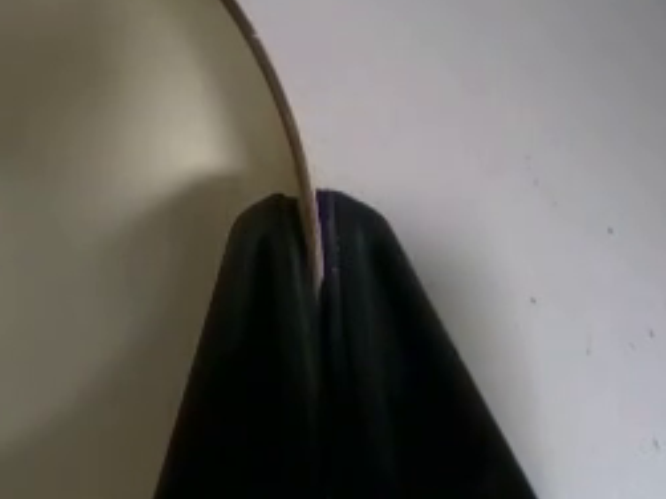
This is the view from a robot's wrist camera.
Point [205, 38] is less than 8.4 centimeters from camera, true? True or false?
False.

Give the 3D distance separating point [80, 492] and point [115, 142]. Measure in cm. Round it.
7

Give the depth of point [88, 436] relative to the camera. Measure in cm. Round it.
18

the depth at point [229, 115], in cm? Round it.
16

